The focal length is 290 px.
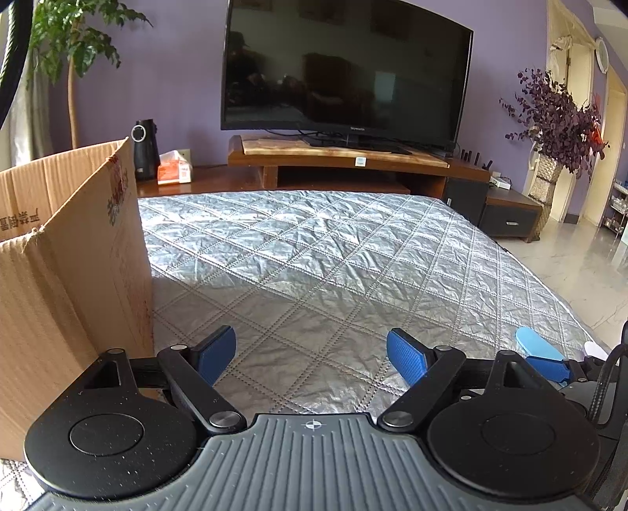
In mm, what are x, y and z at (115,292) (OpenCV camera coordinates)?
(-102, 14, 126)

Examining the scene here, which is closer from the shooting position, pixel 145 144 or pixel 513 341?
pixel 513 341

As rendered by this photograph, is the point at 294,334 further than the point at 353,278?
No

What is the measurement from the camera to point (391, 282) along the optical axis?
1.063 ft

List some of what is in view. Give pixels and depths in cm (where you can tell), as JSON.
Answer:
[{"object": "leafy potted plant", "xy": [67, 47]}, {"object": "purple-leaved plant", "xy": [557, 118]}, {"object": "wooden stand", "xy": [338, 161], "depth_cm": 95.7}, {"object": "big dark television", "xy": [345, 71], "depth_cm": 91.6}, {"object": "cardboard box", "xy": [67, 252], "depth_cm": 7.4}]

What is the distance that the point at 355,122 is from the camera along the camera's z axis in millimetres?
1049

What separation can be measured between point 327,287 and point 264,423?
24.8cm

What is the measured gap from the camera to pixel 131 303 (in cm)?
16.2

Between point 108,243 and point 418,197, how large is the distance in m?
0.598

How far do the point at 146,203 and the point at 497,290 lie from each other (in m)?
0.569

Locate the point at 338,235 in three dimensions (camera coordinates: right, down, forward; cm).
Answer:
(3.5, -4.3, 40.9)

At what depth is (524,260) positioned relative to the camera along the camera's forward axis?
1259mm

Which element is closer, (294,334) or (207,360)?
(207,360)

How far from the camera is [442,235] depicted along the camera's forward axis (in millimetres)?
450

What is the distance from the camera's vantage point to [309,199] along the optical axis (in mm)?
507

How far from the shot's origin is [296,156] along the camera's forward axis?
0.906 meters

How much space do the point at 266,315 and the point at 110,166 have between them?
18.1 centimetres

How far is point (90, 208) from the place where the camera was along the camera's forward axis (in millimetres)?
96
